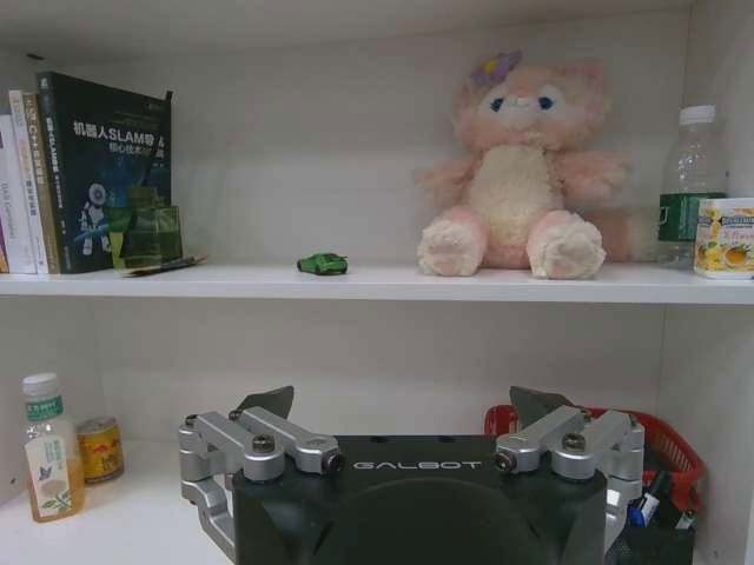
Which of the tiny green toy car or the white-capped bottle seen at <55, 471> is the shorter distance from the camera? Answer in a sentence.

Of the tiny green toy car and the white-capped bottle seen at <55, 471>, the shallower in depth is the tiny green toy car.

How long is the white-capped bottle seen at <55, 471> in reality (cm)? Answer in a sentence.

The longest measurement of the white-capped bottle seen at <55, 471> is around 20.9 centimetres.

